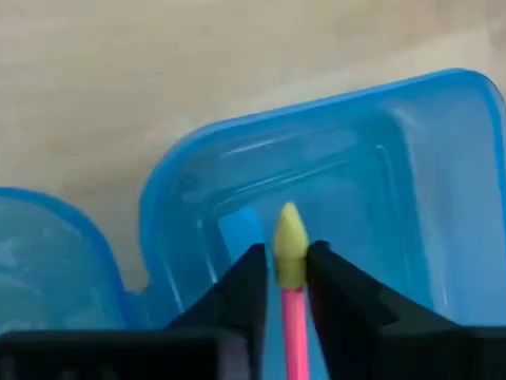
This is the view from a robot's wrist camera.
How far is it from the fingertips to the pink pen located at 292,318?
Approx. 2.0 centimetres.
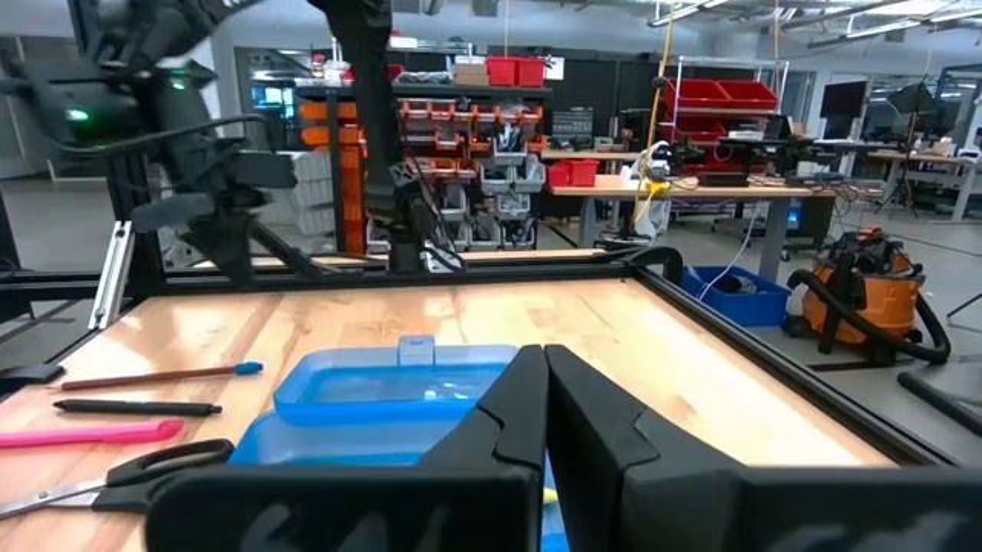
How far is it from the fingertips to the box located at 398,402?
Approx. 32.9 centimetres.
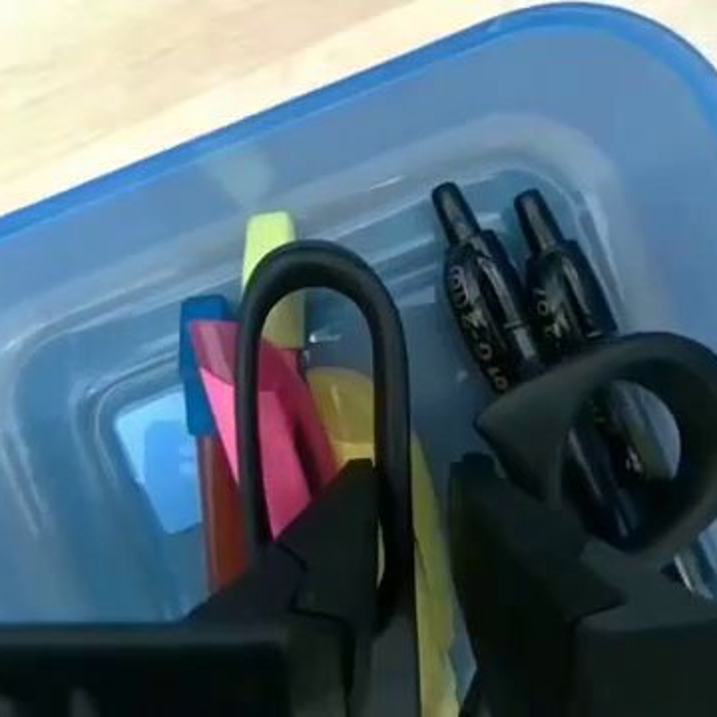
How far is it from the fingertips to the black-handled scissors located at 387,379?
Approx. 2.2 centimetres.
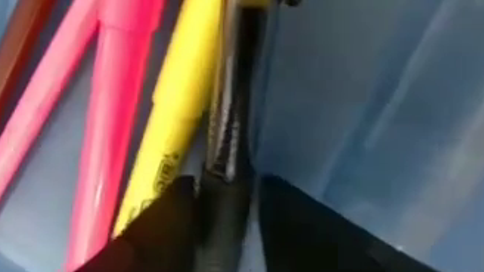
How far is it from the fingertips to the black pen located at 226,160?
Approx. 1.8 centimetres.
